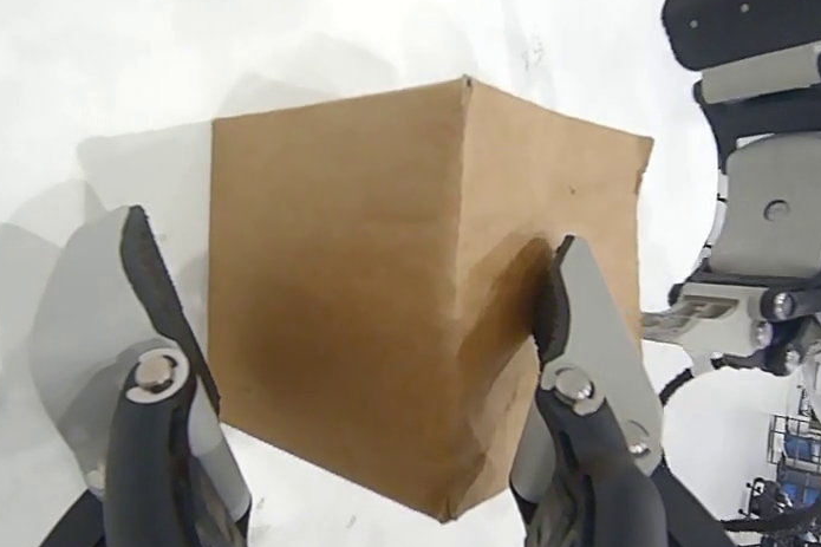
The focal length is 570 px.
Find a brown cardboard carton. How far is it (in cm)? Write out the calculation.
Position in the image: (384, 240)
Edges: (407, 504), (435, 85)
Size in pixels = √((435 − 407)² + (504 − 85)²) = 420 px
Real size ≈ 8.2 cm
Distance = focal length × real size ÷ size in pixels = 570 × 8.2 ÷ 420 = 11.1 cm
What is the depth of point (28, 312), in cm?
11.7
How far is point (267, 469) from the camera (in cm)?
17.1
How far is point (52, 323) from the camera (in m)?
0.092
